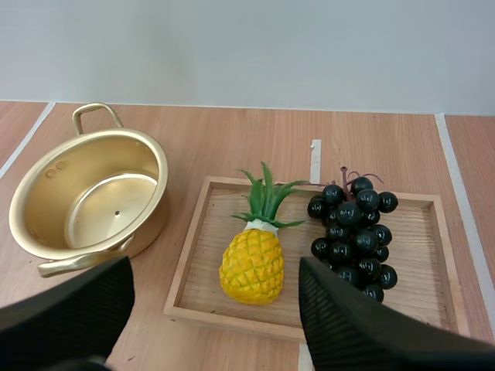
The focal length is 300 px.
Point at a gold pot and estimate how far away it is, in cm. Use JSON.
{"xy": [87, 206], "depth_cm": 37.4}
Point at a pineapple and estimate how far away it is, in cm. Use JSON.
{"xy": [251, 270], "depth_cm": 24.7}
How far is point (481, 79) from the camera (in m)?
0.354
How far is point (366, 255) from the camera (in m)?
0.253
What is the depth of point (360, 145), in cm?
39.1
